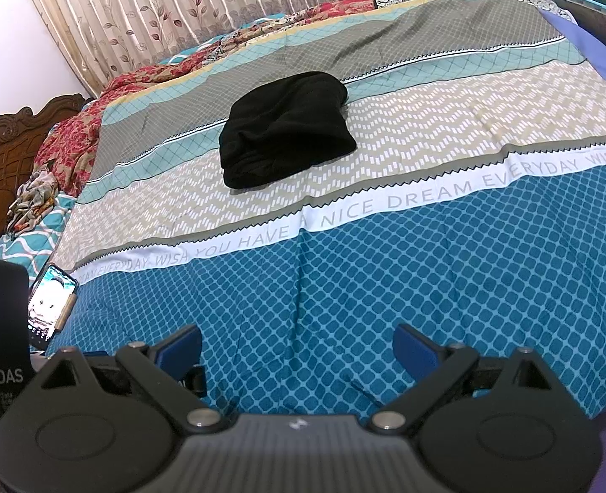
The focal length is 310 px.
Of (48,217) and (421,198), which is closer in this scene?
(421,198)

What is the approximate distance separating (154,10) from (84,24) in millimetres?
444

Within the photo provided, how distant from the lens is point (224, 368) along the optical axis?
277mm

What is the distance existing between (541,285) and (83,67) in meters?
2.031

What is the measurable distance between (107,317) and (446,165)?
0.508 m

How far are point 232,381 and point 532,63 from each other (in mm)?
750

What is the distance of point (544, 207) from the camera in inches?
9.25

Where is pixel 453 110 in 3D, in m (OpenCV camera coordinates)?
(0.235, -0.212, 0.419)

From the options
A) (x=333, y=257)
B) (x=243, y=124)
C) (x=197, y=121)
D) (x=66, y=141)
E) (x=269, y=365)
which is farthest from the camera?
(x=66, y=141)

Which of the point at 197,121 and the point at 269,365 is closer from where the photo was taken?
the point at 269,365

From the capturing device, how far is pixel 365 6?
739mm

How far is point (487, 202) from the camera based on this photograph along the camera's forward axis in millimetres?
278

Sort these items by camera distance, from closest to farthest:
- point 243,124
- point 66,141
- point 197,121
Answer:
point 243,124
point 197,121
point 66,141

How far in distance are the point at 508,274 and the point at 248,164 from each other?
0.383 m

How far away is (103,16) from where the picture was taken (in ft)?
3.406

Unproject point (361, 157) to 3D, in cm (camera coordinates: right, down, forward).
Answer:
(8.0, -12.1, 41.5)

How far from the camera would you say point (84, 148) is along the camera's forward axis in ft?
2.951

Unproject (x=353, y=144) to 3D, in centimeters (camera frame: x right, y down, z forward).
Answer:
(7.2, -14.6, 43.3)

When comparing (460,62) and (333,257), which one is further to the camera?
(460,62)

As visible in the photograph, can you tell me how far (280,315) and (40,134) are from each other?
156.9 cm

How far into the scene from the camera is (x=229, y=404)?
0.823ft

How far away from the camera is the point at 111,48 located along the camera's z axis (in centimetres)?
118.7

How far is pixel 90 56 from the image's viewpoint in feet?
3.908
